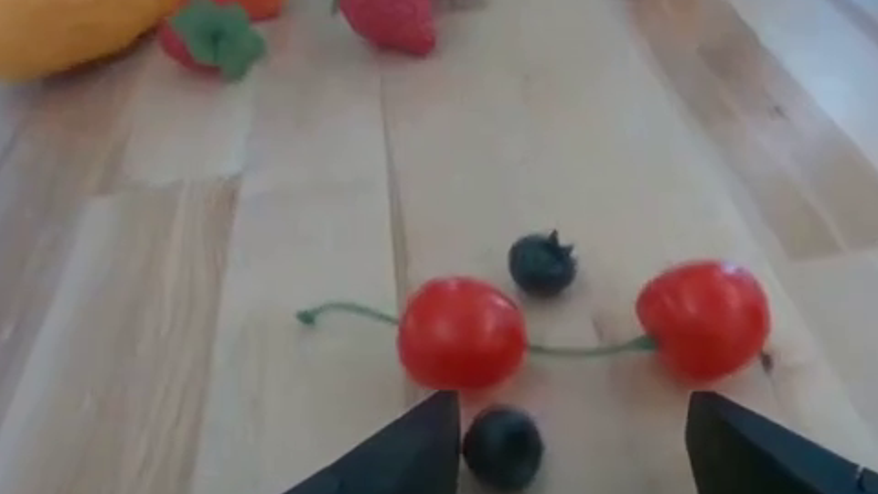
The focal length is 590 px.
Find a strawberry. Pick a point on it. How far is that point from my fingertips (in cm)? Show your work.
Where the fingertips would meet: pixel (585, 419), depth ≈ 11.0 cm
Strawberry: pixel (403, 22), depth ≈ 20.0 cm
Forward = object depth - fingertip depth = 20.0 - 11.0 = 9.0 cm
Right of the fingertips ≈ -5.3 cm
Down from the fingertips ≈ -11.8 cm
Total distance = sqrt(forward^2 + right^2 + down^2) = sqrt(9.0^2 + (-5.3)^2 + (-11.8)^2) = 15.8 cm
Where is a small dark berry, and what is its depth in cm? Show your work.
Pixel: (503, 443)
Edges: (503, 407), (503, 491)
Span in the image = 491 - 407 = 84 px
Physical span ≈ 1.6 cm
Depth = focal length * physical span / span in the image = 590 * 1.6 / 84 = 11.2 cm
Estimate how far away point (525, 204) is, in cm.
16.1
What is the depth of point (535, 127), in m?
0.18
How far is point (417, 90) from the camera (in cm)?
19.7
